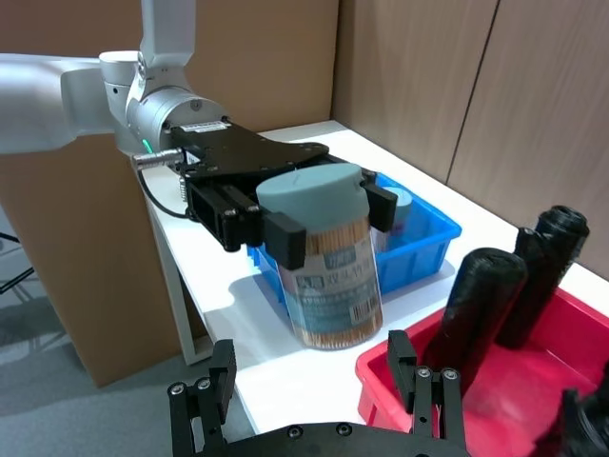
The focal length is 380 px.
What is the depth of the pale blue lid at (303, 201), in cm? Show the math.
Actual size ≈ 4.2 cm
Edge pixels: (269, 209), (363, 188)
Size in the image = √((363 − 269)² + (209 − 188)²) = 96 px
Distance from the camera = focal length × actual size / size in the image = 380 × 4.2 / 96 = 16.6 cm
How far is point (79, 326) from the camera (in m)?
0.884
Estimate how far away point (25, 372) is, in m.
1.066
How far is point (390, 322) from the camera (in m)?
0.431
